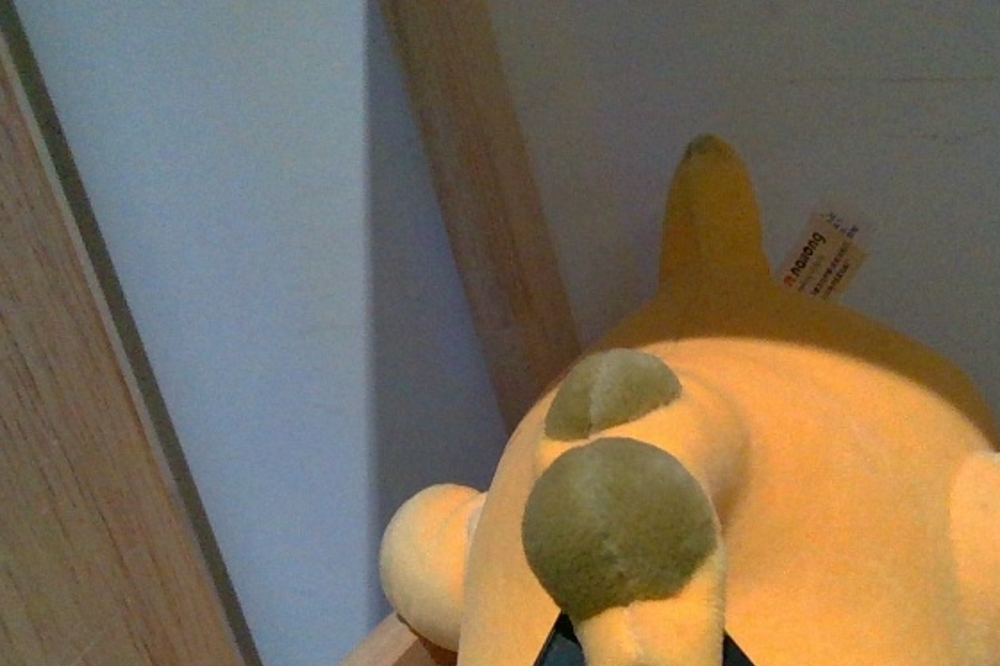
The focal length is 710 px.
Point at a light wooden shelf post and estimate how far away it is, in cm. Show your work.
Position in the image: (483, 200)
Edge pixels: (442, 208), (534, 181)
Apparent size = √((534 − 442)² + (208 − 181)²) = 96 px
Physical size ≈ 4.0 cm
Distance from the camera = focal length × physical size / apparent size = 710 × 4.0 / 96 = 29.6 cm
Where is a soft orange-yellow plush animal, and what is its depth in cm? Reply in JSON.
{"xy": [833, 520], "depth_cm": 11.5}
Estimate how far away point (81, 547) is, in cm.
11.2
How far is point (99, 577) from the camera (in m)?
0.11
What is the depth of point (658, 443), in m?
0.09
